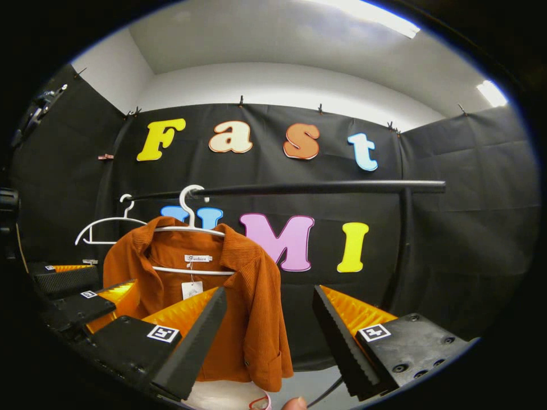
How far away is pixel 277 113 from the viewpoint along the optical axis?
3.235 ft

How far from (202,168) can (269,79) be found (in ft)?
4.426

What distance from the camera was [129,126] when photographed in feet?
2.691

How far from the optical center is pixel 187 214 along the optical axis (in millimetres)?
800

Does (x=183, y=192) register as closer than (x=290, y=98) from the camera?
Yes

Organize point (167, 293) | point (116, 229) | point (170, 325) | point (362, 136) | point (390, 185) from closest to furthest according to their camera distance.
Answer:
point (170, 325), point (390, 185), point (167, 293), point (116, 229), point (362, 136)

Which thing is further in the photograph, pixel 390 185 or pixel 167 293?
pixel 167 293

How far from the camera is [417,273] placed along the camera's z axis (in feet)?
2.346

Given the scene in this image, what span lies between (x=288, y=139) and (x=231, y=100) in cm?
62.5

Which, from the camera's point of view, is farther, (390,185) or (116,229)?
(116,229)

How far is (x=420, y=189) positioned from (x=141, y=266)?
45.2cm

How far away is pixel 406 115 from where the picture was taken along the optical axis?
1.543m

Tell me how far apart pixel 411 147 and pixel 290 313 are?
54.80 inches

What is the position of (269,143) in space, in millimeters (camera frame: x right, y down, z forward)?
(-21, -375, 932)

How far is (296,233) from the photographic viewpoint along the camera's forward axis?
844 mm

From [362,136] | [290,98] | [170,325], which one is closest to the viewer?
[170,325]

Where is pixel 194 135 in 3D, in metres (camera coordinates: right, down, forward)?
(-0.437, -0.440, 0.876)

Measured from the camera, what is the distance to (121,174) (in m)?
0.768

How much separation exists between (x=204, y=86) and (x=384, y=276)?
2.137 meters

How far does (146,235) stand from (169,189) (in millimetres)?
659

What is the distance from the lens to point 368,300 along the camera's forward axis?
32.08 inches

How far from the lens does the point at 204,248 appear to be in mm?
350

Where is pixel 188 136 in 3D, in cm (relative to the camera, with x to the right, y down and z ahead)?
(-46.6, -43.3, 87.0)
